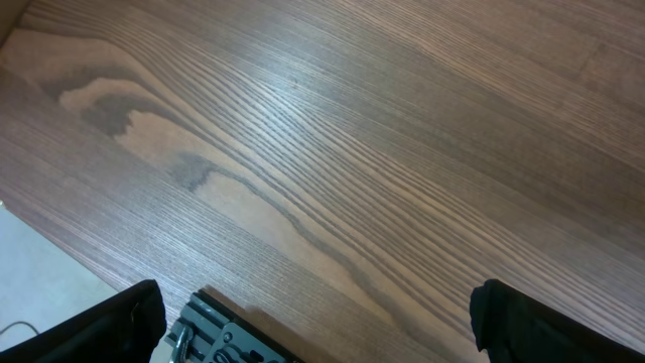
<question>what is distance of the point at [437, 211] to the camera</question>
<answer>0.347 m</answer>
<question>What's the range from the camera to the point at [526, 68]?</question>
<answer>0.351 m</answer>
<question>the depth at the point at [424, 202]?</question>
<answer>0.349 m</answer>
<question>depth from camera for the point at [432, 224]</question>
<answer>0.346 m</answer>
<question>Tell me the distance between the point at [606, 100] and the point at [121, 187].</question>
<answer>0.547 m</answer>
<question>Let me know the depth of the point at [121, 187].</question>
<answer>0.388 m</answer>
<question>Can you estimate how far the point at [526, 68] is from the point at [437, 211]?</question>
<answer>0.183 m</answer>
